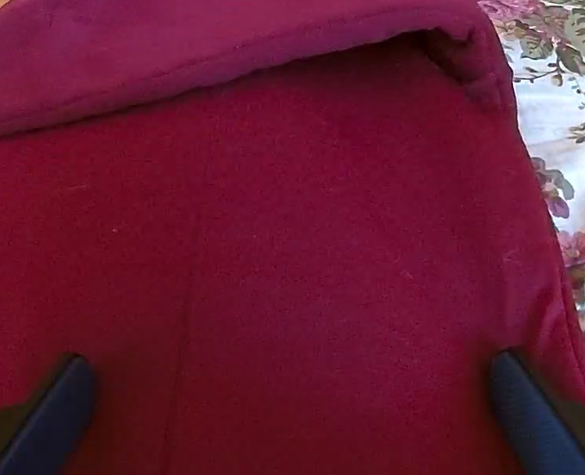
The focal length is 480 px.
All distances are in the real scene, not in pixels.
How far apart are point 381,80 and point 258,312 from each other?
0.311 ft

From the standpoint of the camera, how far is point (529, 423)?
0.271 ft

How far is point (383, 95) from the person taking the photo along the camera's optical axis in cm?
15.8

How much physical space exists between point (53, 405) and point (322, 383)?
6.0 centimetres

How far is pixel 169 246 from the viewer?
135mm

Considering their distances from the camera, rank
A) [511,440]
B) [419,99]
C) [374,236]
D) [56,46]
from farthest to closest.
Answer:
1. [56,46]
2. [419,99]
3. [374,236]
4. [511,440]

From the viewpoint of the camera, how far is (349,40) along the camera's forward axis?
0.502 feet

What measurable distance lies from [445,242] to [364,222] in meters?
0.023

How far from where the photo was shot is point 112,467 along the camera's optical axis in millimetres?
98

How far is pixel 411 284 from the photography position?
11.7cm

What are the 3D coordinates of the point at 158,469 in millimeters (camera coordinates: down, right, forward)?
(53, -30, 97)

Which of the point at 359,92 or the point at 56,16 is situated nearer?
the point at 359,92

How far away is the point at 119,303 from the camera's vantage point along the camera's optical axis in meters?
0.126

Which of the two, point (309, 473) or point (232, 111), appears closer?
point (309, 473)

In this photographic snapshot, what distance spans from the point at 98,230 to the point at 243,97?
70mm

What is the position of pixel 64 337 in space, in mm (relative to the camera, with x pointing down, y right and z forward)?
(28, -64, 122)

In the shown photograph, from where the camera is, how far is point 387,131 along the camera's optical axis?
14.8 centimetres

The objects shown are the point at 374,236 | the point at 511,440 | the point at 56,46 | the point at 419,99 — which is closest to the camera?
the point at 511,440

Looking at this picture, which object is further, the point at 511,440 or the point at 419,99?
the point at 419,99

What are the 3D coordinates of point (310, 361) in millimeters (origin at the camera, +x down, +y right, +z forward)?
(29, 4, 109)

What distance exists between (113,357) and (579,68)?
22.3 cm

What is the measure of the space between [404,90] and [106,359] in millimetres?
127

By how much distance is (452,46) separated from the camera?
155mm
